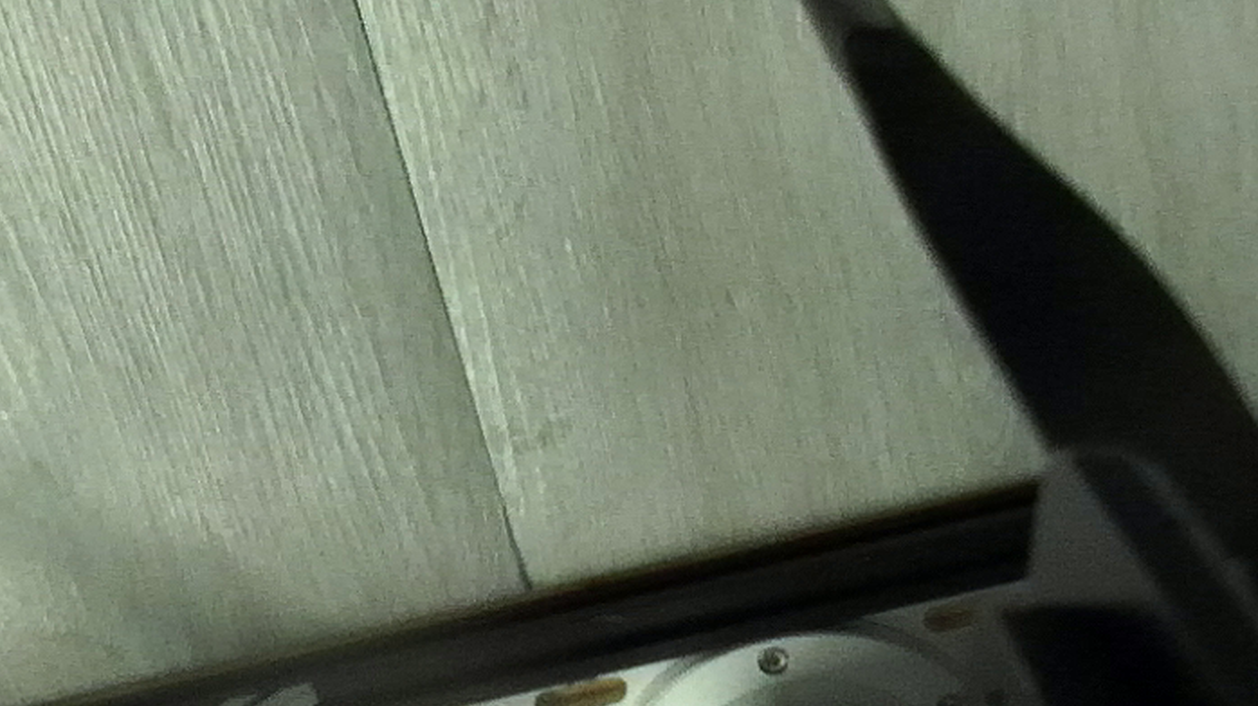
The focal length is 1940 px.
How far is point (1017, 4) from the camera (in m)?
0.498
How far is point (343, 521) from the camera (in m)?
0.573
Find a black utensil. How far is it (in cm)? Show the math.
Pixel: (1010, 251)
Opposite edges: (980, 334), (1125, 240)
Span in pixels = sqrt((1125 - 980)^2 + (334 - 240)^2) = 173 px
Real span: about 1.6 cm
Distance from the camera = focal length * real span / span in pixels = 1940 * 1.6 / 173 = 17.9 cm
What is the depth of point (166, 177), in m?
0.528
